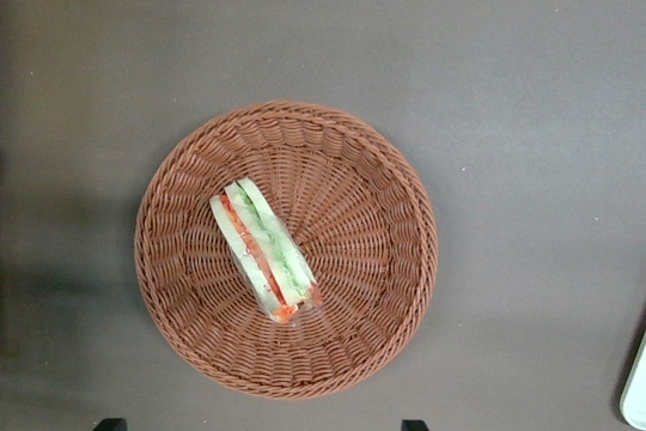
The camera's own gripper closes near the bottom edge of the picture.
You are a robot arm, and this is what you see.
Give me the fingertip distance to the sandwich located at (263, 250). 25.5 centimeters
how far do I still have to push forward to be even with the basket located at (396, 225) 31.8 centimeters
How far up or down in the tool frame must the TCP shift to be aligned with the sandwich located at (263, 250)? up: 3.5 centimeters
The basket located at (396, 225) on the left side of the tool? no
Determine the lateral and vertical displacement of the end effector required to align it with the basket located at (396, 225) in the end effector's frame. right: 10.9 centimeters / up: 5.3 centimeters
